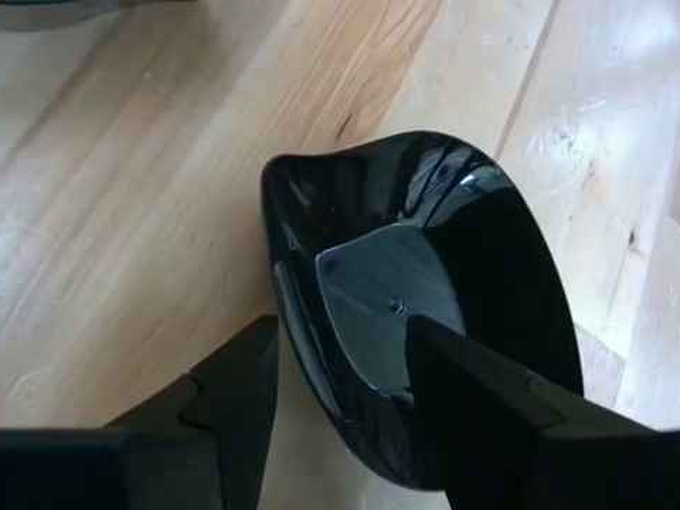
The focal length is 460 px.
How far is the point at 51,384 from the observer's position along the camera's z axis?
0.096 metres

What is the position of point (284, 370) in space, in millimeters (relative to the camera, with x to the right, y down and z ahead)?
(-15, 31, 122)

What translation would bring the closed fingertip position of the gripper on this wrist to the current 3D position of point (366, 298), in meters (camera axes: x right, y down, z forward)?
(0.006, -0.008, 0.018)

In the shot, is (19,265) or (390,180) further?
(390,180)

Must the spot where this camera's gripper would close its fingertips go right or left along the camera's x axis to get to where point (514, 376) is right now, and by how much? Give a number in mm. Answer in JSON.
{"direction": "right", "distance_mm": 27}

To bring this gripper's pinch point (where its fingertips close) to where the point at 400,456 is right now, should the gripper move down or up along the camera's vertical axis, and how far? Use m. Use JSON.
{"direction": "down", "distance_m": 0.026}

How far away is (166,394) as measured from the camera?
0.065 meters

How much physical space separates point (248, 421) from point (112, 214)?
65 mm

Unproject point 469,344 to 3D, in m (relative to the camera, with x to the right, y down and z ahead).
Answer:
(0.025, 0.017, 0.090)

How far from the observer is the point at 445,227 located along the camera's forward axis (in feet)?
0.435

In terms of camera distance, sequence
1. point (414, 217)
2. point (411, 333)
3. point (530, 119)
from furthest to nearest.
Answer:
1. point (530, 119)
2. point (414, 217)
3. point (411, 333)

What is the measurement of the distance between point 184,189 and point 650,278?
0.636ft

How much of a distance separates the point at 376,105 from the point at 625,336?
0.135 meters

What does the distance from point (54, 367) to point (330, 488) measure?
76 mm

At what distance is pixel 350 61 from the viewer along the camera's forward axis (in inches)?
5.81

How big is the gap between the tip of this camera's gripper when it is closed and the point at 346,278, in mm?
20

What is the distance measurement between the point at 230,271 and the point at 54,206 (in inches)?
1.75

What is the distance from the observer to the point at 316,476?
122mm

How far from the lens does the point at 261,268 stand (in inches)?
4.86

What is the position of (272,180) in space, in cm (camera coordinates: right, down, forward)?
(-1.5, -1.6, 10.1)

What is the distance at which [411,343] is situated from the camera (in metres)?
0.104

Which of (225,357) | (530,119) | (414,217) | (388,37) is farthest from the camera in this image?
(530,119)

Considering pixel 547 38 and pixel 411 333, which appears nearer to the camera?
pixel 411 333

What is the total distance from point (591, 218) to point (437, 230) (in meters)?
0.093

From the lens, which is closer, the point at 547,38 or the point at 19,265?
the point at 19,265

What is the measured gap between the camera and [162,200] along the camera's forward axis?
114 mm

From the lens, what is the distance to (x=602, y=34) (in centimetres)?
21.4
